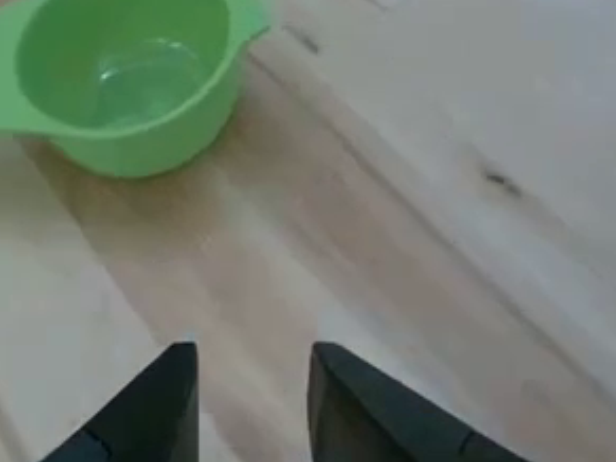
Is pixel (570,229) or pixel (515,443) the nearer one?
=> pixel (515,443)
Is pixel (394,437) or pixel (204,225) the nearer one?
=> pixel (394,437)
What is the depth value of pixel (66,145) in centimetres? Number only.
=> 17.9
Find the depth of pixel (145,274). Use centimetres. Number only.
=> 18.7
